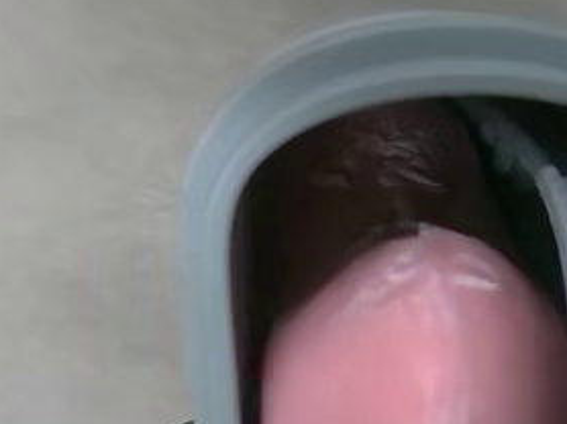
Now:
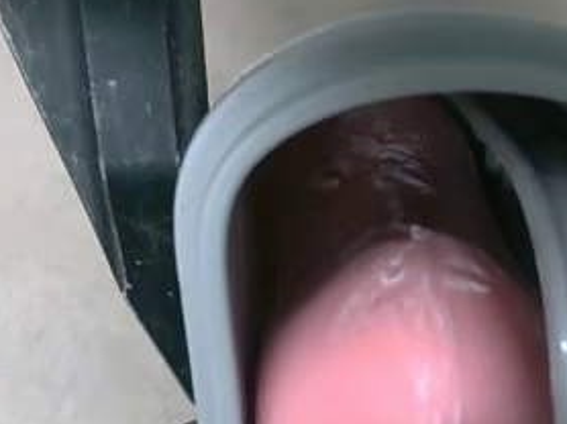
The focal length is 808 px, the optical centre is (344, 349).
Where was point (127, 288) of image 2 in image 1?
moved
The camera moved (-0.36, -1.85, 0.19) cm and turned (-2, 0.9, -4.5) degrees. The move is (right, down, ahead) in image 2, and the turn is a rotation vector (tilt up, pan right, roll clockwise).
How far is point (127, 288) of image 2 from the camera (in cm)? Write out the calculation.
Match in image 1: it moved, so can't triangulate
Estimated depth ~ 6.5 cm
